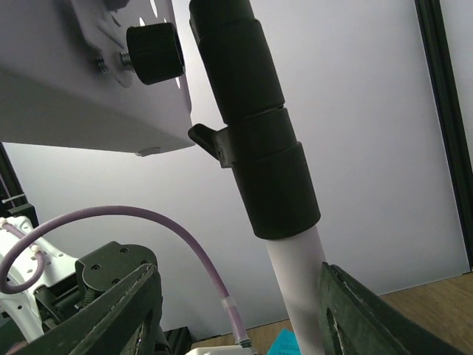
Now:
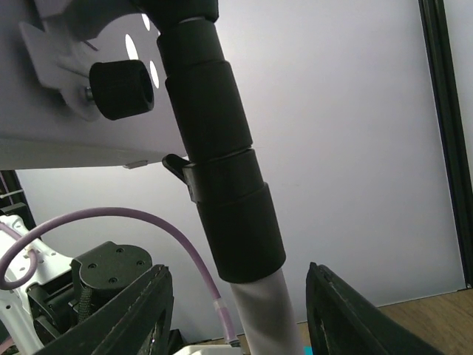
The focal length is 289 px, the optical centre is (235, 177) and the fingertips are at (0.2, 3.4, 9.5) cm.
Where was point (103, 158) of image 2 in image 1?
[124, 138]
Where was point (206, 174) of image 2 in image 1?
[242, 131]
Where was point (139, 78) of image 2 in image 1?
[174, 38]
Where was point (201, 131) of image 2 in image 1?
[236, 91]
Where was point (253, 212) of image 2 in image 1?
[289, 170]
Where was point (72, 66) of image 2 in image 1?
[107, 31]
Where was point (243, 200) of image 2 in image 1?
[278, 155]
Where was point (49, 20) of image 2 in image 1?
out of view
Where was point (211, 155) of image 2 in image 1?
[247, 112]
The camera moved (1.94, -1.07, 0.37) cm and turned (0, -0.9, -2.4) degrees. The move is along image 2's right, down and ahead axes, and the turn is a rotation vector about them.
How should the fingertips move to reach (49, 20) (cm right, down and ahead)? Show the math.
In image 1: out of view, so can't triangulate
Depth by eye ≈ 8.2 cm
Right of the camera = (x − centre x) × depth / focal length = (49 − 235) × 8.2 / 289 = -5.3 cm
Down from the camera = (y − centre y) × depth / focal length = (20 − 177) × 8.2 / 289 = -4.5 cm
From the fingertips = (right, down, depth) − fingertips = (-5.3, -4.5, 8.2) − (0.2, 3.4, 9.5) = (-5.5, -7.9, -1.3) cm
Would closing now pinch that exact spot? no
